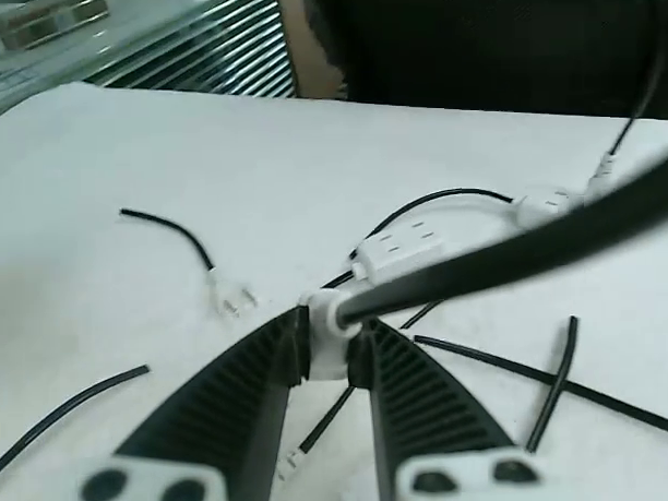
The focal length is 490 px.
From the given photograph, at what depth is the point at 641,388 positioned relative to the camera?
22.3 cm

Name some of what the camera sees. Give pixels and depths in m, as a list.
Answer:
- white plug (320, 309): 0.127 m

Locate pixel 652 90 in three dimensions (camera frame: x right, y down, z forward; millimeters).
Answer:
(383, -193, 582)

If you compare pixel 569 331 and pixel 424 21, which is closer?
pixel 569 331

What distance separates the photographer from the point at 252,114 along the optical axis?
1.726 ft

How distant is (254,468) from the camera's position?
0.089 meters

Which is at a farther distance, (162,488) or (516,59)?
(516,59)

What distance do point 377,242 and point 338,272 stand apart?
0.110 feet

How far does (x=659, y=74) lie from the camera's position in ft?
1.862

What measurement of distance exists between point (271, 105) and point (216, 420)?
488 mm

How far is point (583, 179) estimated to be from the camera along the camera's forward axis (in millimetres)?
349

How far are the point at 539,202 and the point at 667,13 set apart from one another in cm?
38.2

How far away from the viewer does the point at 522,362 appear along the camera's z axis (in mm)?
244

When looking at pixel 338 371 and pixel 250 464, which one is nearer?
pixel 250 464

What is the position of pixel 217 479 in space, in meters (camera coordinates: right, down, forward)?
(-0.017, 0.034, 0.073)

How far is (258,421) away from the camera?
0.302 feet

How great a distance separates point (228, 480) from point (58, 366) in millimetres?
262

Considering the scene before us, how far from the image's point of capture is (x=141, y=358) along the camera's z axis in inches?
11.31
